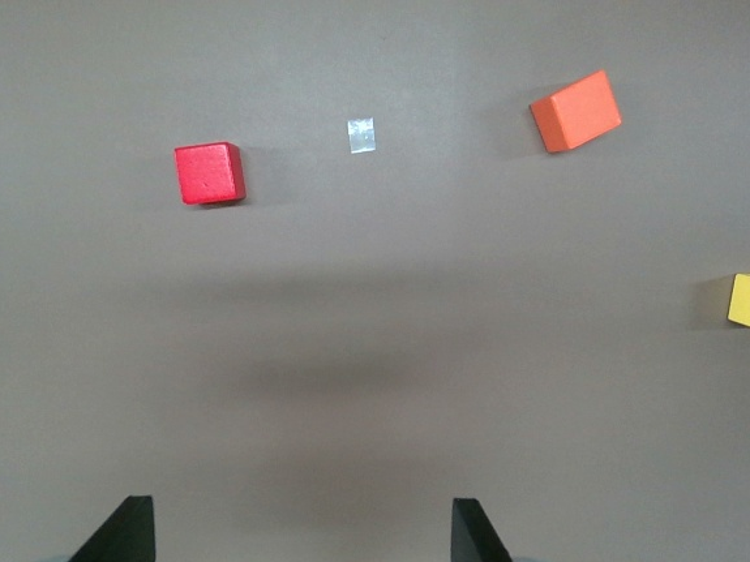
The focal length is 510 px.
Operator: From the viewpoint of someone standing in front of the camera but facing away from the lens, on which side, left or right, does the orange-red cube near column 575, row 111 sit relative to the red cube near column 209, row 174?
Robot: Right
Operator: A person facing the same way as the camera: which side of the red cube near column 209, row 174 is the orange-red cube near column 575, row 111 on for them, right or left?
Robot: Right
